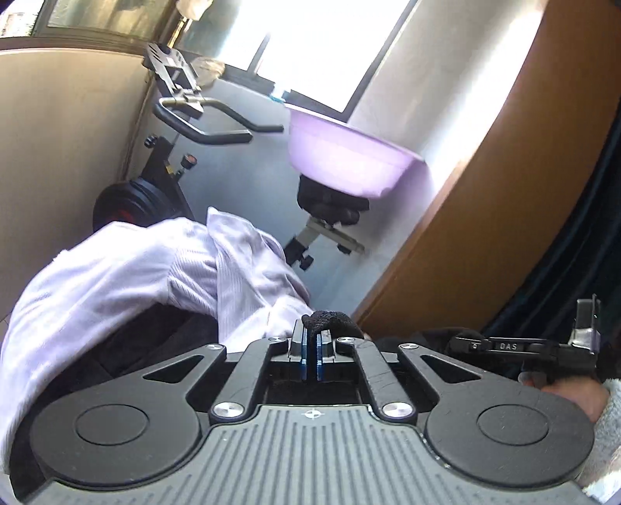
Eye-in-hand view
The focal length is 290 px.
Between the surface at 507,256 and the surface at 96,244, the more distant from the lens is the surface at 507,256.
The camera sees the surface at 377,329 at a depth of 66cm.
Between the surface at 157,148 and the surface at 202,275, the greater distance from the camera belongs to the surface at 157,148.
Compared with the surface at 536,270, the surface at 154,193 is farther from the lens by 31cm.
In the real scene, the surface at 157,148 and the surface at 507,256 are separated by 109cm, point to point.
